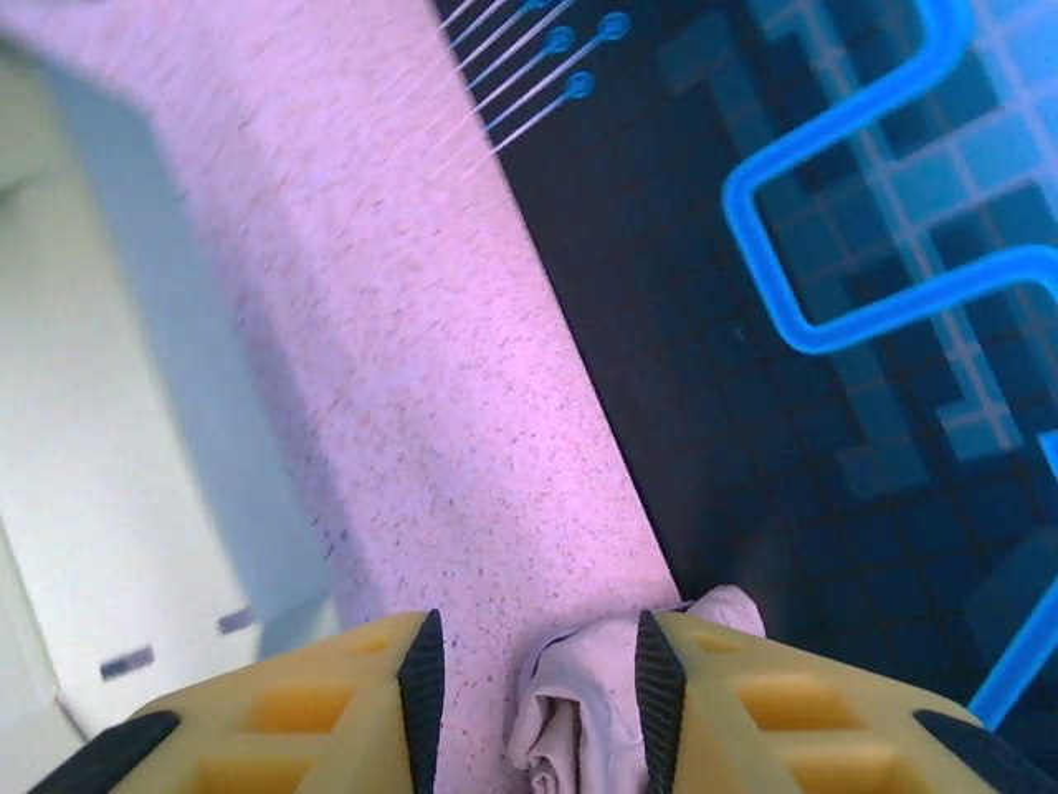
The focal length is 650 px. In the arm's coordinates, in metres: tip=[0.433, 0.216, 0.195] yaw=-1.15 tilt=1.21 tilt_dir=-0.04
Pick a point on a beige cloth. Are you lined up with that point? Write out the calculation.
Beige cloth: at (574, 735)
Going straight down, the gripper lands at: (90, 718)
Gap right in the image ≈ 0.186 m
Gap up in the image ≈ 0.002 m
Image right, in the arm's axes = (cos(yaw), sin(yaw)) = (cos(-1.15), sin(-1.15)) = (0.408, -0.913)
Image up, in the arm's axes = (-sin(yaw), cos(yaw)) = (0.913, 0.408)
Move = gap right * image right + gap up * image up = 0.186 * (0.408, -0.913) + 0.002 * (0.913, 0.408) = (0.078, -0.169) m
New position = tip + move = (0.433, 0.216) + (0.078, -0.169) = (0.511, 0.047) m
Length of the move = sqrt(0.078^2 + (-0.169)^2) = 0.186 m
Lined up (within 0.02 m)? 0.186 >= 0.02, so no
